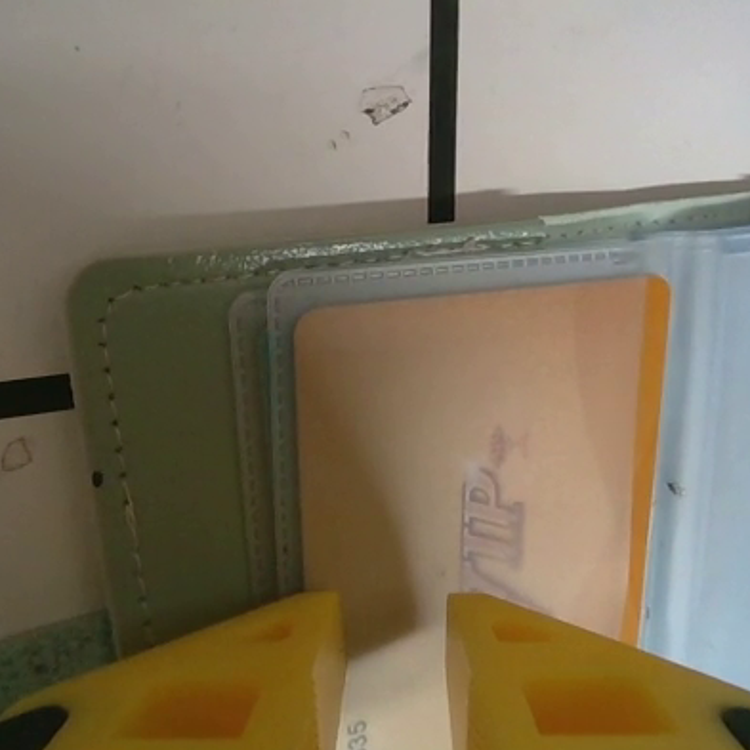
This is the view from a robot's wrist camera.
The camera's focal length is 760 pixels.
In the gripper's frame of reference, is the tan-orange credit card at pixel column 481, row 443 up or down from the jaws' axis, and how much (mm)?
Up 17 millimetres.
Would a move to the left bring the gripper in line with the tan-orange credit card at pixel column 481, row 443?
A: No B: Yes
A
What forward distance along the tool axis separates the fingertips from the tan-orange credit card at pixel column 481, row 443 (mm)?
15 millimetres.
